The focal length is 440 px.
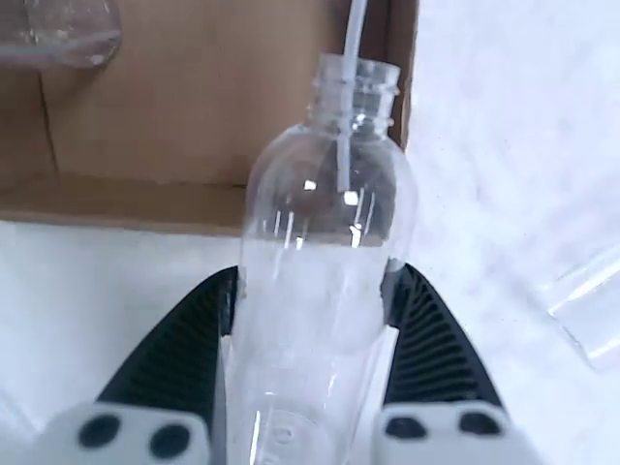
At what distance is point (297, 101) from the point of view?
0.609 ft

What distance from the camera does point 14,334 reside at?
0.241 meters

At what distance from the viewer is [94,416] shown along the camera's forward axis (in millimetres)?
75

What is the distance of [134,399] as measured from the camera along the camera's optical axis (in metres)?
0.081

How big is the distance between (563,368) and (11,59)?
0.297 m

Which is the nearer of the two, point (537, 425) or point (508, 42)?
point (508, 42)

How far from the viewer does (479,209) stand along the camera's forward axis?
198 mm

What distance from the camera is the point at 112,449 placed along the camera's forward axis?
0.069 m

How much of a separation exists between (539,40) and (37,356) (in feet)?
0.961

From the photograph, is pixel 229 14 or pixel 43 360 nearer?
pixel 229 14

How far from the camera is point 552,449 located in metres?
0.244

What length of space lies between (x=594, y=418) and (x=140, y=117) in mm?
275

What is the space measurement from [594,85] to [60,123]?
0.749 feet

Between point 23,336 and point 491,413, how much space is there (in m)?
0.254

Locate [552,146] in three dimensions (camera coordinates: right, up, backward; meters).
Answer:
(0.099, 0.036, -0.185)

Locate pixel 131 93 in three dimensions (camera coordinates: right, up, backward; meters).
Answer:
(-0.081, 0.060, -0.190)

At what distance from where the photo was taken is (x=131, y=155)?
20.1 centimetres

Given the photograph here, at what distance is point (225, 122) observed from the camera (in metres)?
0.191

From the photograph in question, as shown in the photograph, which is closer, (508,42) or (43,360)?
(508,42)

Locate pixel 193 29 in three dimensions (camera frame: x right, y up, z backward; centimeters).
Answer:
(-5.1, 8.3, -18.0)

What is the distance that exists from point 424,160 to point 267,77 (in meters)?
0.076
